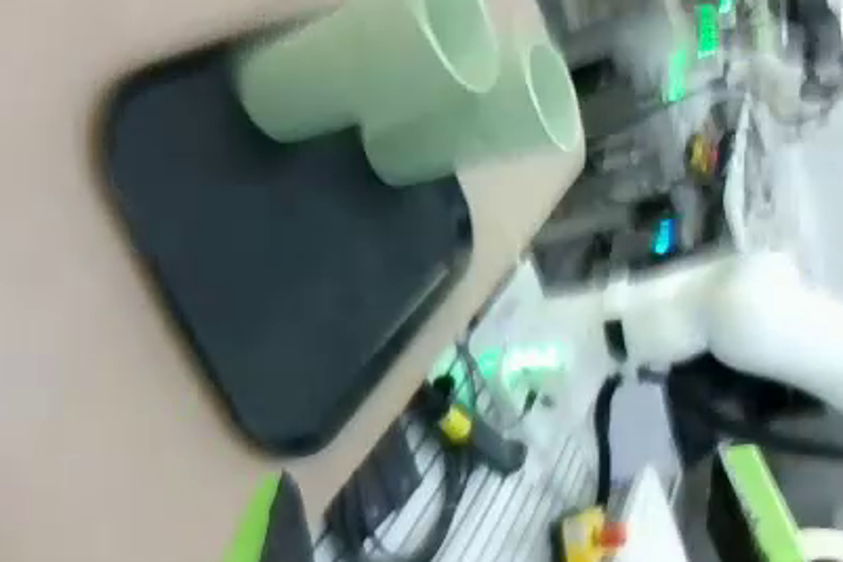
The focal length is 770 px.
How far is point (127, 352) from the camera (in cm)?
38.3
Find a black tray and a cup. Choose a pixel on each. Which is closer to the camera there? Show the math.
Black tray: pixel (295, 268), depth ≈ 51.5 cm
Cup: pixel (408, 47), depth ≈ 42.9 cm
Comparison: 42.9 < 51.5
Closer to the camera: cup
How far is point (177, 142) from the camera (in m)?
0.449
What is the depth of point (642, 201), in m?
2.353
